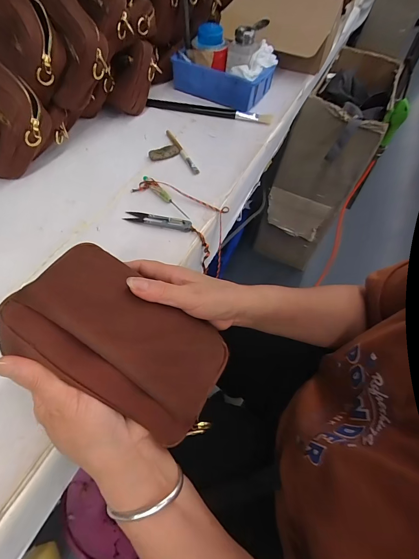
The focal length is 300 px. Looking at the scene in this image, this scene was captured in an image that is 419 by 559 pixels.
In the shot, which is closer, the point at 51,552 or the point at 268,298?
the point at 268,298

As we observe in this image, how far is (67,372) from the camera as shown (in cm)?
22.2

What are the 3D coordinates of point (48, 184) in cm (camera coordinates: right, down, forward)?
(-25.6, -15.0, 47.8)

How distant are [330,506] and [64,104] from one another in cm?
62.5

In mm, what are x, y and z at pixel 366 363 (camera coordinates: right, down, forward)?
(154, 83, 295)

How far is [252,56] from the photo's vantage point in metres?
0.626

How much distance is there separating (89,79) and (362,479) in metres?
0.598

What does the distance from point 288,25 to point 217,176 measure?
784 millimetres

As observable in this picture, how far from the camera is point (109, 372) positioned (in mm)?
233

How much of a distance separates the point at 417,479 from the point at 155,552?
0.187m

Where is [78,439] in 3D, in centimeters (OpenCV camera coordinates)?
(-9.3, 11.3, 21.3)

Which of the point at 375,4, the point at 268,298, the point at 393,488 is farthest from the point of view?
the point at 375,4

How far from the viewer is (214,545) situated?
0.745 feet

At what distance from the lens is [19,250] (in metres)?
0.409

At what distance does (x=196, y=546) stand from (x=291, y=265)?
1.280 meters

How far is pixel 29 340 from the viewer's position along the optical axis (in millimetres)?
221

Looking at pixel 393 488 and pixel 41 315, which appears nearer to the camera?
pixel 393 488

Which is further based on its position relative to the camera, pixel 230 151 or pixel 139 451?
pixel 230 151

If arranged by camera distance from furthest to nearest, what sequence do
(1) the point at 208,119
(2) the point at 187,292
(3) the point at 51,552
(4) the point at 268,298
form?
(1) the point at 208,119 > (3) the point at 51,552 > (4) the point at 268,298 > (2) the point at 187,292

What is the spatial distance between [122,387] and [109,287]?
9.0 centimetres

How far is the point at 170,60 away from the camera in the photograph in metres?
0.633

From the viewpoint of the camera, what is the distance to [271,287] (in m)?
0.350

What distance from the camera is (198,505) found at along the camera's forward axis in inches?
9.68
